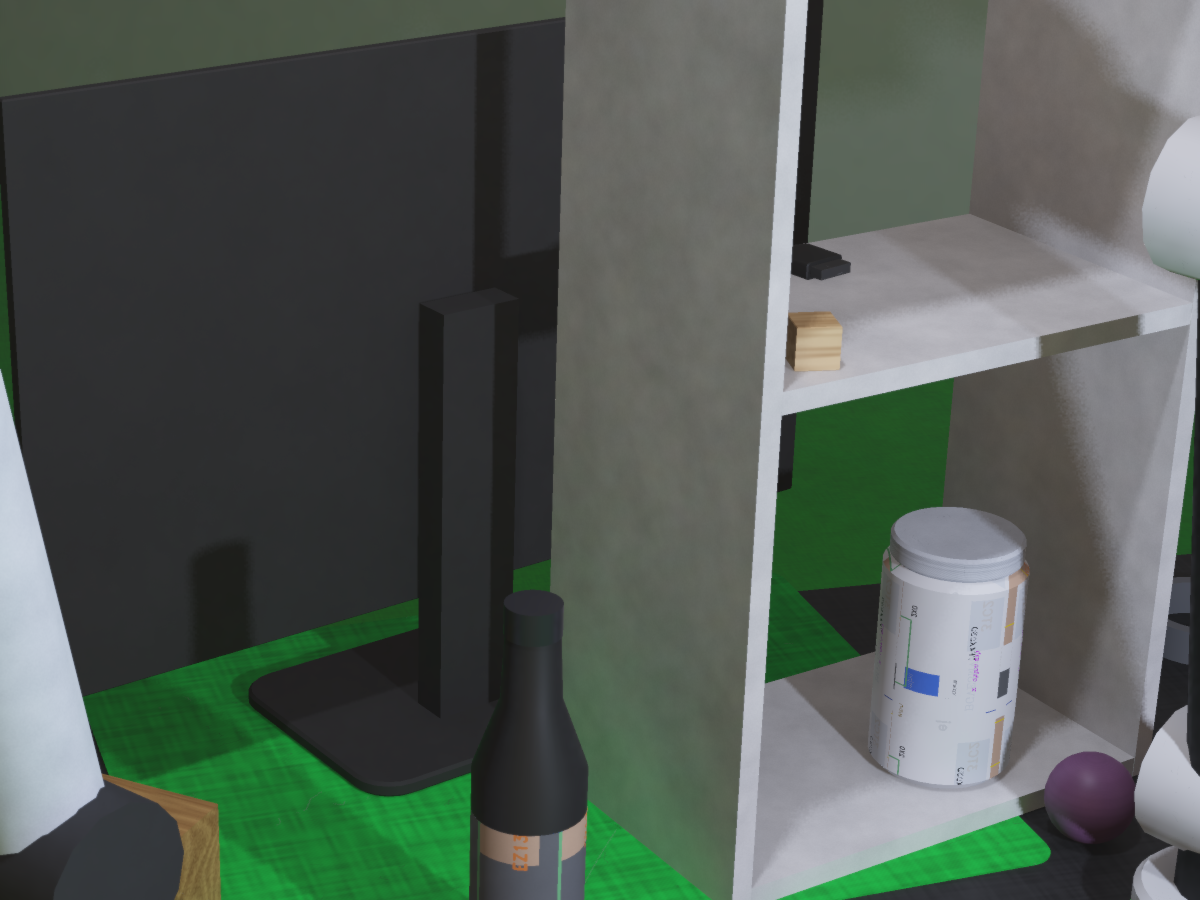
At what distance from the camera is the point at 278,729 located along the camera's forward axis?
1610 mm

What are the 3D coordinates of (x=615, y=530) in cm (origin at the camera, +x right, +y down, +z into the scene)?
(0.9, 4.6, 145.6)

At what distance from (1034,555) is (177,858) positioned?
0.66 m

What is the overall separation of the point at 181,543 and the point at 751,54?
17.97 inches

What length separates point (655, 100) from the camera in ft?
4.40

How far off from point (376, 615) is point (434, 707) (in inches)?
72.72

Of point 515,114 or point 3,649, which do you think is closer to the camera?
point 3,649

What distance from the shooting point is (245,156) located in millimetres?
1417

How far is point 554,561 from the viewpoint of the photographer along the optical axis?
152.2 centimetres

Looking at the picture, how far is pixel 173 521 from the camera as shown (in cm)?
146.6

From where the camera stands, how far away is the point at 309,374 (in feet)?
4.90

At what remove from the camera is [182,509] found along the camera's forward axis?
1468 mm

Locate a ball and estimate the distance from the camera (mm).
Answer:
(1090, 797), 1485 mm

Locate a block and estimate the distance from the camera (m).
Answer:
(813,341), 1.340 m

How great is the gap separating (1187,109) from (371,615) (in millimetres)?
2143

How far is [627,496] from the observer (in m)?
1.44

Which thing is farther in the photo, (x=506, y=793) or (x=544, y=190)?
(x=544, y=190)

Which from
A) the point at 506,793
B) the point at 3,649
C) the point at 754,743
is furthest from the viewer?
the point at 754,743

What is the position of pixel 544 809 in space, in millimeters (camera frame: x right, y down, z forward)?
(-28, 180, 1278)
